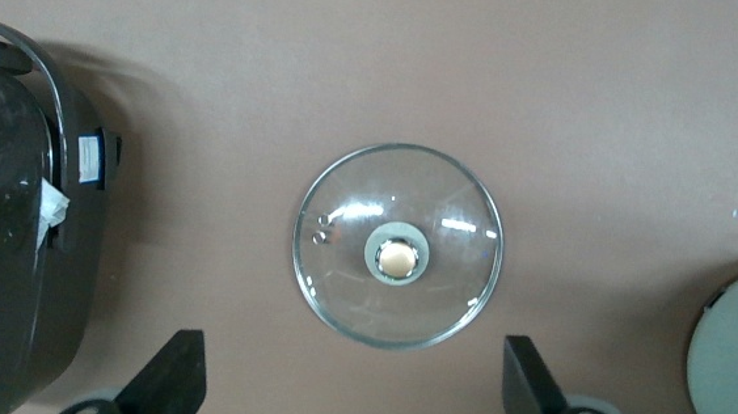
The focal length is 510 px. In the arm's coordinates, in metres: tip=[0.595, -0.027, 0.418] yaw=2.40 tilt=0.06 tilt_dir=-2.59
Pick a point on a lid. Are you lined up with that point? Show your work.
Lid: at (397, 244)
Where the gripper would land: (373, 214)
Offset right in the picture ≈ 0.026 m
Offset up in the picture ≈ -0.025 m
Picture right, in the arm's axes = (cos(yaw), sin(yaw)) = (cos(2.40), sin(2.40)) = (-0.737, 0.675)
Picture up, in the arm's axes = (-sin(yaw), cos(yaw)) = (-0.675, -0.737)
Move = offset right · picture right + offset up · picture up = 0.026 · (-0.737, 0.675) + (-0.025) · (-0.675, -0.737) = (-0.002, 0.036) m
Goal = tip + move = (0.595, -0.027) + (-0.002, 0.036) = (0.593, 0.009) m
Distance to move = √((-0.002)² + 0.036²) = 0.036 m
Lined up (within 0.02 m)? 0.036 ≥ 0.02, so no
